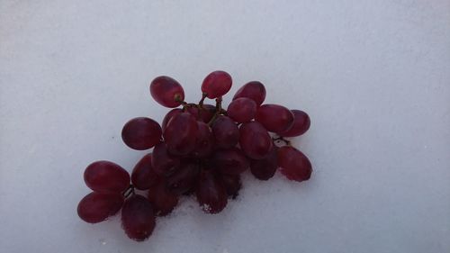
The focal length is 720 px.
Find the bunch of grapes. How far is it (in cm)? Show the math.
Position in the image: (196, 154)
Opposite edges: (79, 203), (301, 111)
Apparent size = √((301 − 79)² + (203 − 111)²) = 240 px
Physical size ≈ 12.4 cm
Depth = focal length × physical size / apparent size = 720 × 12.4 / 240 = 37.2 cm
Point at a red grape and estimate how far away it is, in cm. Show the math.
Position in the image: (99, 206)
Opposite edges: (78, 212), (122, 200)
Apparent size = √((122 − 78)² + (212 − 200)²) = 46 px
Physical size ≈ 2.4 cm
Depth = focal length × physical size / apparent size = 720 × 2.4 / 46 = 37.6 cm
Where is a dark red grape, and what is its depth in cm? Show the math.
Position in the image: (138, 218)
Opposite edges: (135, 194), (140, 240)
Apparent size = √((140 − 135)² + (240 − 194)²) = 46 px
Physical size ≈ 2.4 cm
Depth = focal length × physical size / apparent size = 720 × 2.4 / 46 = 37.6 cm
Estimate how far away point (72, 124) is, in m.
0.413
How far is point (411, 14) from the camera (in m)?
0.448
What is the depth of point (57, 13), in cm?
44.2
